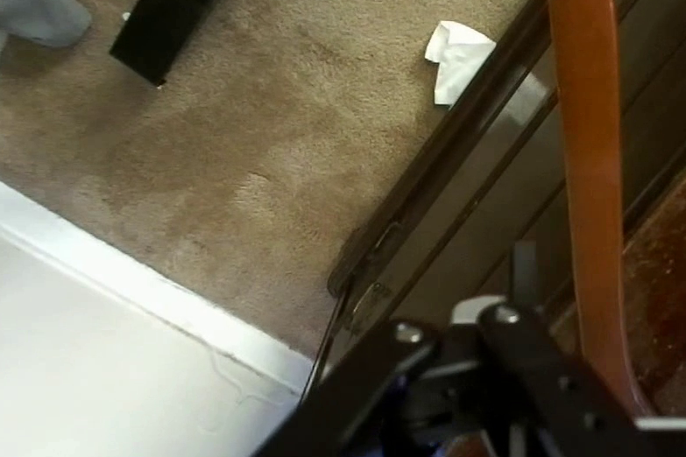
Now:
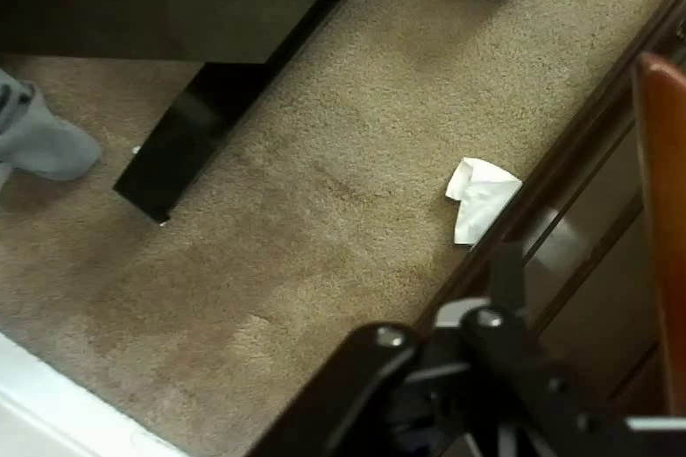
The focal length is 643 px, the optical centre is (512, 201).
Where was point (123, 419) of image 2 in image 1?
[142, 268]
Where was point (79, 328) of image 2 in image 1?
[92, 187]
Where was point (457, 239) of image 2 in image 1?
[437, 100]
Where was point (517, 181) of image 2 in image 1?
[491, 43]
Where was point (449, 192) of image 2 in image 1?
[428, 54]
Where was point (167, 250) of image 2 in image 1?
[166, 114]
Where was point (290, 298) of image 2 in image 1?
[285, 157]
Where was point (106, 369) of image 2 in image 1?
[122, 224]
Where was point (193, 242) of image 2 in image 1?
[189, 105]
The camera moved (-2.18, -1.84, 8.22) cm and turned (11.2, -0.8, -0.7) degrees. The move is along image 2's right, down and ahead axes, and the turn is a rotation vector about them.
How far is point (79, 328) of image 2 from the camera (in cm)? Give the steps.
Same point in image 1: (92, 187)
Lens distortion: small
With the camera's turn undone = (92, 187) rotated by (-11.2, 0.8, 0.7) degrees = (98, 308)
Disparity in y = 308 − 328 = -20 px
Pixels from centre = 308 − 201 = 107 px
Depth = (focal length × move down − pixels from centre × move ahead) ÷ disparity = (643 × (-1.84) − 107 × 8.22) ÷ (-20) = (-1183.12 − 879.54) ÷ (-20) = -2062.66 ÷ (-20) = 103.1 cm
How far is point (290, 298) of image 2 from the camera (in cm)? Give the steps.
Same point in image 1: (285, 157)
Lens distortion: small
With the camera's turn undone = (285, 157) rotated by (-11.2, 0.8, 0.7) degrees = (294, 280)
Disparity in y = 280 − 298 = -18 px
Pixels from centre = 280 − 201 = 79 px
Depth = (focal length × move down − pixels from centre × move ahead) ÷ disparity = (643 × (-1.84) − 79 × 8.22) ÷ (-18) = (-1183.12 − 649.38) ÷ (-18) = -1832.5 ÷ (-18) = 101.8 cm
